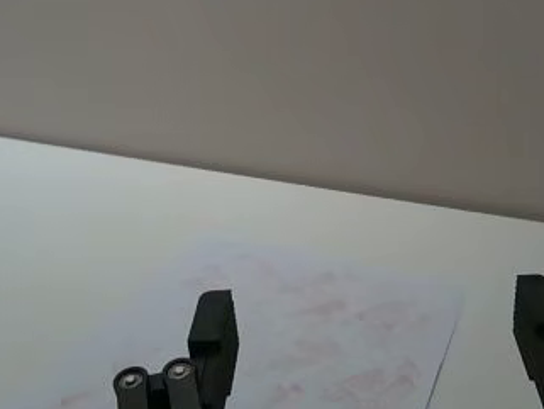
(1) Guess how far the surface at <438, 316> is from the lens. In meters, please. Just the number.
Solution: 0.433
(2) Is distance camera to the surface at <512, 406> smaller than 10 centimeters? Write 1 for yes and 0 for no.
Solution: 0
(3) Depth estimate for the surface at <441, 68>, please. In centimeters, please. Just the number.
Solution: 50.3
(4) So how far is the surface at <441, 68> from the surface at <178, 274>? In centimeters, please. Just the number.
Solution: 24.9
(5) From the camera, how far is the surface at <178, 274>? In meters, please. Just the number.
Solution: 0.488
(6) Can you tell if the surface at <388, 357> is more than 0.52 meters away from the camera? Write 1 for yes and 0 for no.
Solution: 0
